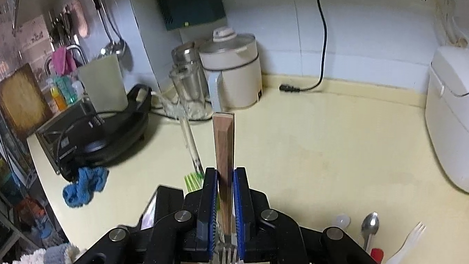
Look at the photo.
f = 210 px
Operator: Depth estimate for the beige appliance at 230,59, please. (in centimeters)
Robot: about 53.0 centimeters
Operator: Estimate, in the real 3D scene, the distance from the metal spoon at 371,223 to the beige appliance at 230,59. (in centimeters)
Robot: about 47.3 centimeters
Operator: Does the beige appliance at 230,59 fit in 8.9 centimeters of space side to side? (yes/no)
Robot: no
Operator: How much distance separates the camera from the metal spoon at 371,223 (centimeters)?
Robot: about 23.3 centimeters
